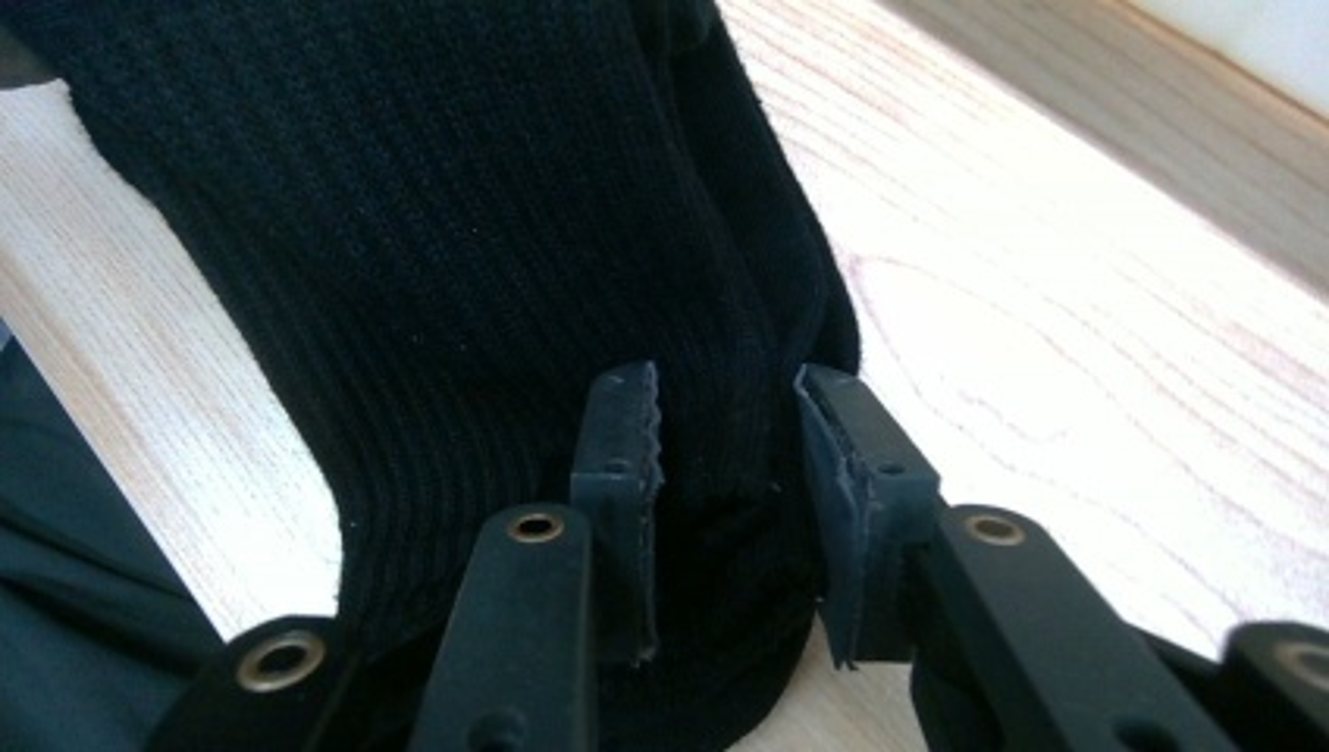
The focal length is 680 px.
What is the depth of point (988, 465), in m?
0.112
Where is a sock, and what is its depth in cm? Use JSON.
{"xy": [471, 189], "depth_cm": 8.2}
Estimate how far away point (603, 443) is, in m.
0.077
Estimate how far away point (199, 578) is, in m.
0.129
